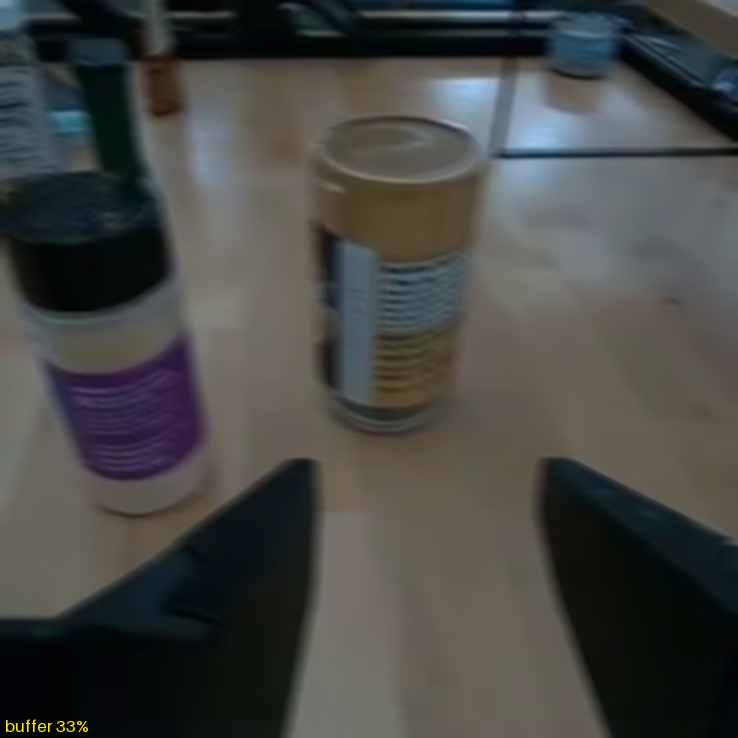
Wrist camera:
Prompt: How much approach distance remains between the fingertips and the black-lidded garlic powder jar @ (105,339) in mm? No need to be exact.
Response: 82 millimeters

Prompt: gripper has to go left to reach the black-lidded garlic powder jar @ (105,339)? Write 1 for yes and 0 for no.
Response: 1

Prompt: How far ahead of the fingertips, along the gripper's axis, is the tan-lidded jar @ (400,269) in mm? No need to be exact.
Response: 125 millimeters

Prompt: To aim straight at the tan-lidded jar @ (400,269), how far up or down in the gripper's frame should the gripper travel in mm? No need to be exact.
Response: up by 8 millimeters

